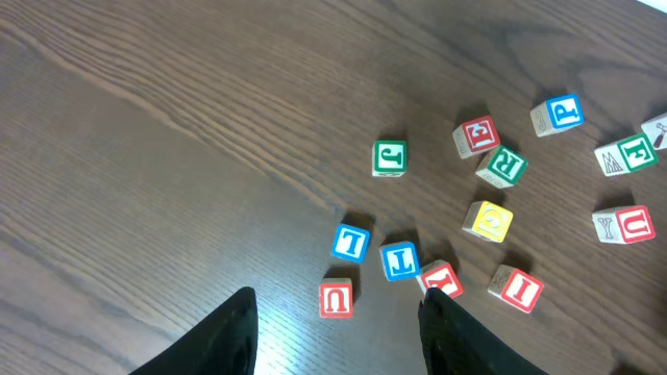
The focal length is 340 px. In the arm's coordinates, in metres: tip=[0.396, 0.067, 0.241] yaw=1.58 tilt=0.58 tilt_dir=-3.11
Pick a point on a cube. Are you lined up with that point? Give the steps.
Cube: pixel (487, 220)
Where the gripper would land: (337, 254)
Offset right in the picture ≈ 0.138 m
Offset up in the picture ≈ 0.033 m
Picture right, in the arm's axes = (cos(yaw), sin(yaw)) = (cos(1.58), sin(1.58)) = (-0.009, 1.000)
Picture up, in the arm's axes = (-sin(yaw), cos(yaw)) = (-1.000, -0.009)
Move = offset right × picture right + offset up × picture up = 0.138 × (-0.009, 1.000) + 0.033 × (-1.000, -0.009) = (-0.034, 0.138) m
Target = tip + move = (0.396, 0.067) + (-0.034, 0.138) = (0.362, 0.205) m
Length of the move = √((-0.034)² + 0.138²) = 0.142 m
Lined up (within 0.02 m)? 0.142 ≥ 0.02, so no
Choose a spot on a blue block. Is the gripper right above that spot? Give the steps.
Blue block: pixel (352, 238)
Where the gripper would land: (337, 254)
Offset right in the picture ≈ 0.014 m
Offset up in the picture ≈ 0.015 m
Picture right, in the arm's axes = (cos(yaw), sin(yaw)) = (cos(1.58), sin(1.58)) = (-0.009, 1.000)
Picture up, in the arm's axes = (-sin(yaw), cos(yaw)) = (-1.000, -0.009)
Move = offset right × picture right + offset up × picture up = 0.014 × (-0.009, 1.000) + 0.015 × (-1.000, -0.009) = (-0.015, 0.014) m
Target = tip + move = (0.396, 0.067) + (-0.015, 0.014) = (0.381, 0.081) m
Length of the move = √((-0.015)² + 0.014²) = 0.021 m
Lined up (within 0.02 m)? 0.021 ≥ 0.02, so no
